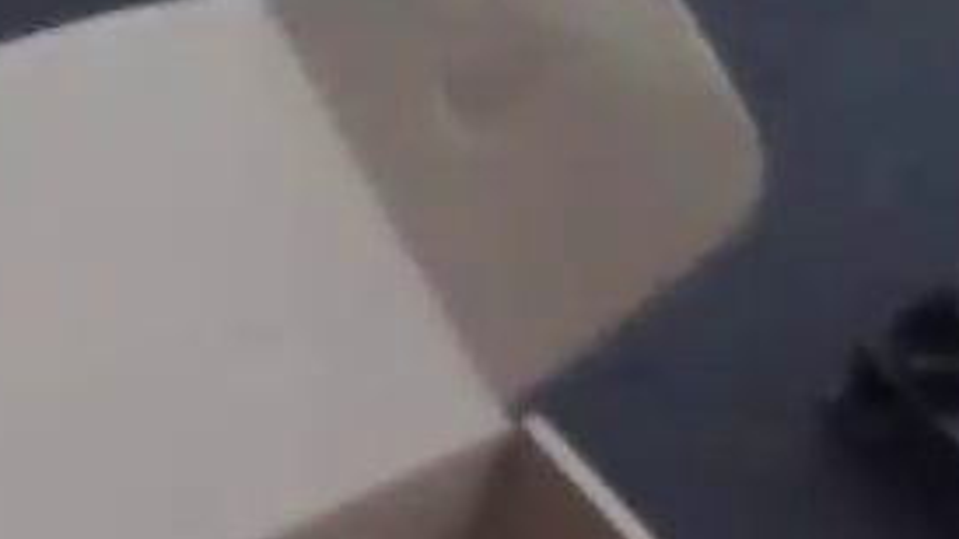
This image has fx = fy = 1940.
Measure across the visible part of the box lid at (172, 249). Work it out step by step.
Actual span ≈ 12.1 cm
Edge pixels: (69, 30), (301, 520)
Span in the image = √((301 - 69)² + (520 - 30)²) = 542 px
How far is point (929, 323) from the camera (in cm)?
57.0
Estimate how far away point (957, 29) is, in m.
0.729
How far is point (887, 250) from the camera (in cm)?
63.1
